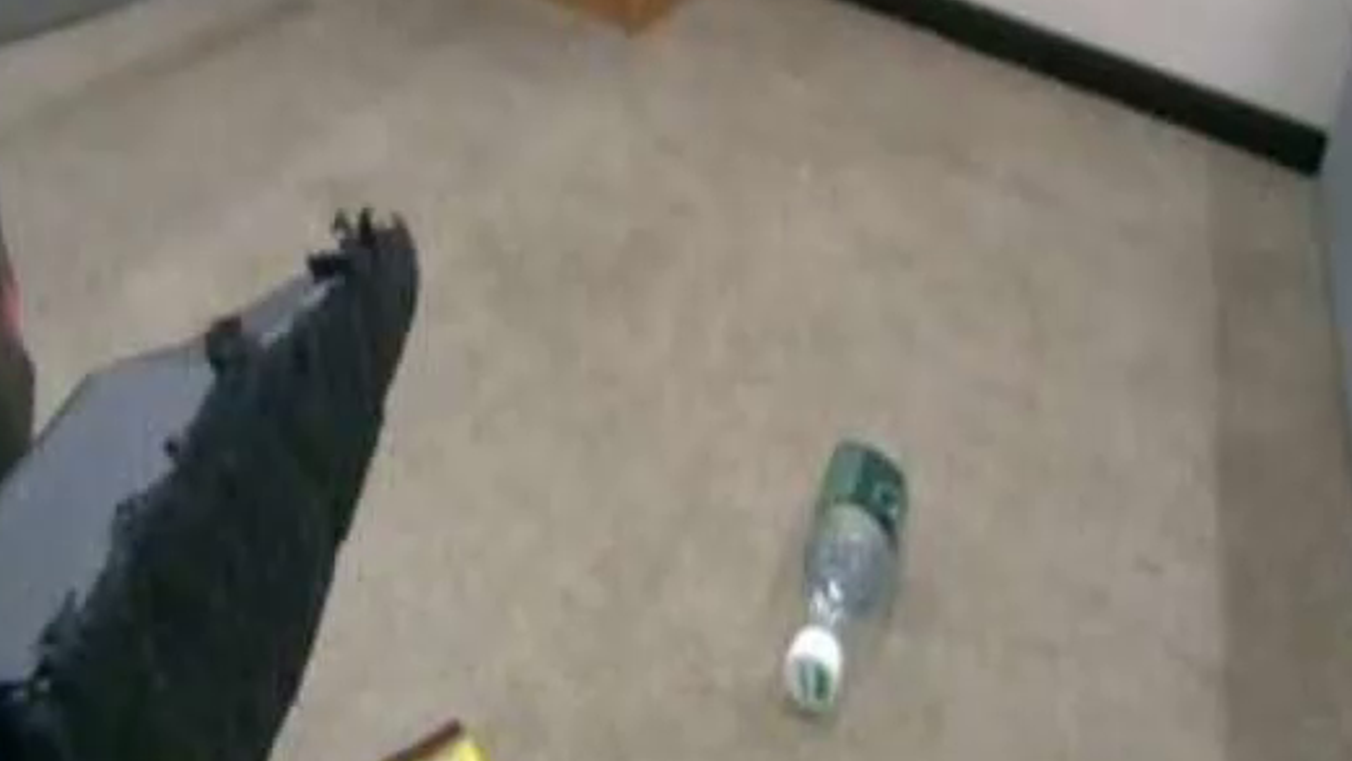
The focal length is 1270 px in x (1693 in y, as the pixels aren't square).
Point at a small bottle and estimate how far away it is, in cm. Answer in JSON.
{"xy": [855, 538], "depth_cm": 77.7}
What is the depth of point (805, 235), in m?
1.191
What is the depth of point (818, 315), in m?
1.081
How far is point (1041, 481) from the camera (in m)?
0.970
